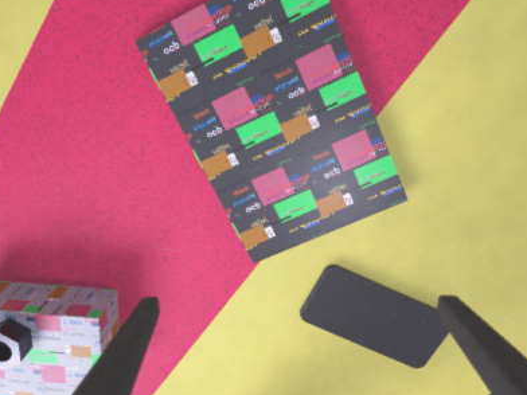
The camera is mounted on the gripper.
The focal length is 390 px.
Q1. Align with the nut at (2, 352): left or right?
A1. Left.

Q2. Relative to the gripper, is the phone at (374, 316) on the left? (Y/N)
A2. N.

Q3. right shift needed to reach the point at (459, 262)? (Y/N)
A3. Y.

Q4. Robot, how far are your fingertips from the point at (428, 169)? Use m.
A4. 0.311 metres.

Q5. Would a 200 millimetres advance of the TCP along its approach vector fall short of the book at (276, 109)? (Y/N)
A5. Y.

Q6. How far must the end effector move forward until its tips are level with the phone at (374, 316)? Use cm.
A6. 26.1 centimetres.

